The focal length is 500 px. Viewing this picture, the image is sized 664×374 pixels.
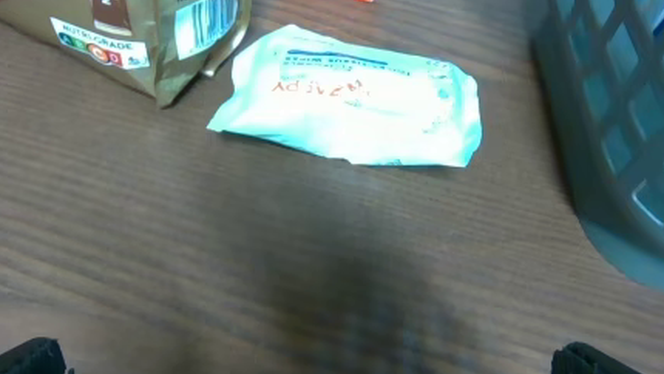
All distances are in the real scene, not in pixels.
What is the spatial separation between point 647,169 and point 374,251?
0.110 metres

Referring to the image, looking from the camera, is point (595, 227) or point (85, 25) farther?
point (595, 227)

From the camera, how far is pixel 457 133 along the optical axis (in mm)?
239

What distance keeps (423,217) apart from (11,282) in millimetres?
179

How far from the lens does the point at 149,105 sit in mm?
253

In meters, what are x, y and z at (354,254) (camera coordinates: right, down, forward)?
(0.009, 0.030, 0.223)

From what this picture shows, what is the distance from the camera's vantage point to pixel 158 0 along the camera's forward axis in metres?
0.205

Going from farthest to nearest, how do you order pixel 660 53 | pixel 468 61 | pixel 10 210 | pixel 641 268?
1. pixel 468 61
2. pixel 641 268
3. pixel 10 210
4. pixel 660 53

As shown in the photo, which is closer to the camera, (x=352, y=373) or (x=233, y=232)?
(x=352, y=373)

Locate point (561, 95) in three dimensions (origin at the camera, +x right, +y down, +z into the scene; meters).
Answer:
(0.120, -0.048, 0.269)

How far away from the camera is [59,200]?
0.705 feet

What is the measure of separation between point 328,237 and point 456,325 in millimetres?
66

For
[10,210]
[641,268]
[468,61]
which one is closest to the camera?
[10,210]

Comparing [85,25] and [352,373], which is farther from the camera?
[85,25]

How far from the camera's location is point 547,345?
212 millimetres

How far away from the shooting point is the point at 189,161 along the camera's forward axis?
0.777 feet

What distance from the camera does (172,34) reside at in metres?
0.223

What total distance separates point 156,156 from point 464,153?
14.5cm

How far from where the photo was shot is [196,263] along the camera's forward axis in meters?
0.208

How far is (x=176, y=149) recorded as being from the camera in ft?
0.787

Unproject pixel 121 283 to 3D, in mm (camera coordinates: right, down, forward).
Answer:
(-86, 39, 198)

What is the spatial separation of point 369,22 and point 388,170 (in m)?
0.116

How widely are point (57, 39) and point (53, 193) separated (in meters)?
0.079
